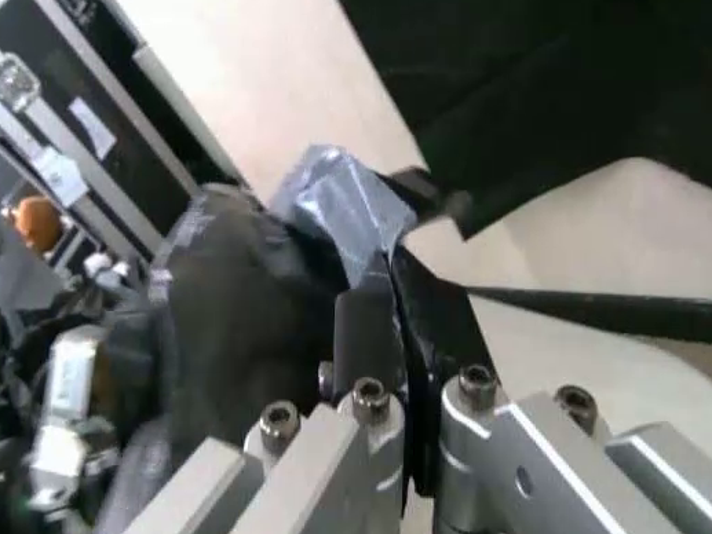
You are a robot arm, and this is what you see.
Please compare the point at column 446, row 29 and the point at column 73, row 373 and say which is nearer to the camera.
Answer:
The point at column 73, row 373.
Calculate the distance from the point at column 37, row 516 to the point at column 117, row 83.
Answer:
997 mm.
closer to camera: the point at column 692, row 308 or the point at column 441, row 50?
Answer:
The point at column 441, row 50.
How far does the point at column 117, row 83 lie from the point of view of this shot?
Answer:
1075 mm.
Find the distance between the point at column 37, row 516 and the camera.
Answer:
274 mm.
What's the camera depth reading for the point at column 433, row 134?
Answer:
435 mm.
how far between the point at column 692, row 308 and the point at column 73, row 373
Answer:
581 mm.
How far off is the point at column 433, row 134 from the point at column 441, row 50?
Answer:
67 mm.
